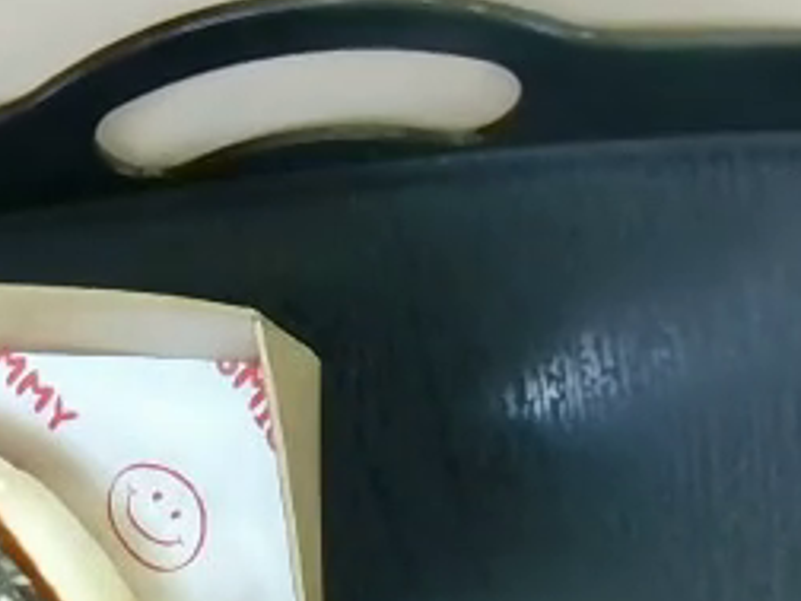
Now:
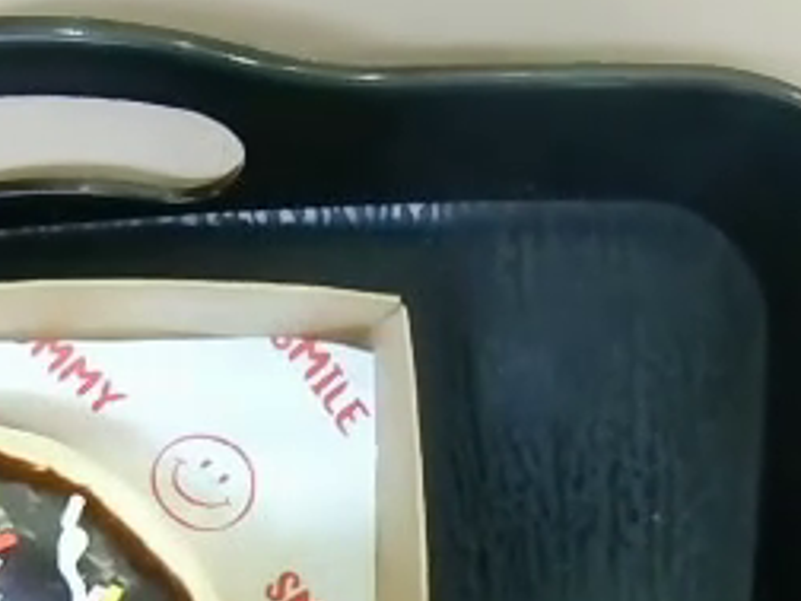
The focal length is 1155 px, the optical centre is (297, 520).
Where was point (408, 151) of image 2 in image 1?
[642, 95]
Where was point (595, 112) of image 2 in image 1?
[779, 62]
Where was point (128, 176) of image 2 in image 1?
[409, 123]
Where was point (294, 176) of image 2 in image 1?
[552, 118]
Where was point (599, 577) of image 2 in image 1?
[789, 427]
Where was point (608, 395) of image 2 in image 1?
[788, 281]
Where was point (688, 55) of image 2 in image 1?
out of view
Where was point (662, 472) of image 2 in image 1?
out of view
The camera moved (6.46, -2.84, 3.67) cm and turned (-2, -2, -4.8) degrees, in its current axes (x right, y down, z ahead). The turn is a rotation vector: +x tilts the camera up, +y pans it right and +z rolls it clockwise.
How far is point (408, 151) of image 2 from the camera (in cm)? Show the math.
Same point in image 1: (642, 95)
Lens distortion: too large to triangulate
Depth by eye: about 16.6 cm
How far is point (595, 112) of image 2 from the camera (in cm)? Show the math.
Same point in image 1: (779, 62)
Lens distortion: too large to triangulate
Depth by eye: about 15.5 cm
